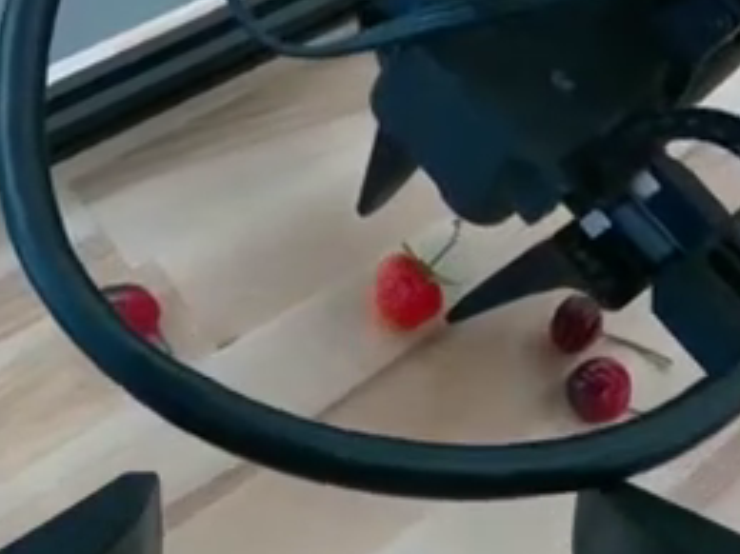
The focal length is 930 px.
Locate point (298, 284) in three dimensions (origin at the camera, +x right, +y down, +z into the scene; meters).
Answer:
(-0.027, 0.003, 0.343)

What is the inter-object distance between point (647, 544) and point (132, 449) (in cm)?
23.9

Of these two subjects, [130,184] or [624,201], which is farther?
[130,184]

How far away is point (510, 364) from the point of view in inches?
13.62

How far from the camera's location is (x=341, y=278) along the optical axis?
348 millimetres

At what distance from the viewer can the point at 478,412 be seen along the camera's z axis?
1.095 feet

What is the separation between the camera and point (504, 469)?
9.6 centimetres

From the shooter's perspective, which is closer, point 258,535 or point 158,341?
point 258,535

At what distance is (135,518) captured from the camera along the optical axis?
8.8 centimetres

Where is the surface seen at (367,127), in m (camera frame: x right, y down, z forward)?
(-0.002, -0.060, 0.384)

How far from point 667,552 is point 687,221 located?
183 mm

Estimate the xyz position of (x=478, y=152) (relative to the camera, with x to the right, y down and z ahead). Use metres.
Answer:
(0.025, -0.028, 0.220)

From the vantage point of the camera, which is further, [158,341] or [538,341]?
[538,341]

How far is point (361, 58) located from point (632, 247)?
0.179 meters

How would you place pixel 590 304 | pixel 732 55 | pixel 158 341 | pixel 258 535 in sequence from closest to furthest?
pixel 732 55 < pixel 258 535 < pixel 158 341 < pixel 590 304

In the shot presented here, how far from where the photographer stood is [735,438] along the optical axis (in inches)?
13.84

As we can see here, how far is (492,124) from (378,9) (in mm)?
84

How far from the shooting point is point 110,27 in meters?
1.443

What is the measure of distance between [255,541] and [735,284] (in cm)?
16.3

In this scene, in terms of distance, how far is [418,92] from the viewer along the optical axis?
0.226 metres

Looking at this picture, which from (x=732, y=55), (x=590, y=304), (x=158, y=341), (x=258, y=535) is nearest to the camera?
(x=732, y=55)

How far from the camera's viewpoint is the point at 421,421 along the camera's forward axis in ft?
1.075

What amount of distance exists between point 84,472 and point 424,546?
0.380 feet
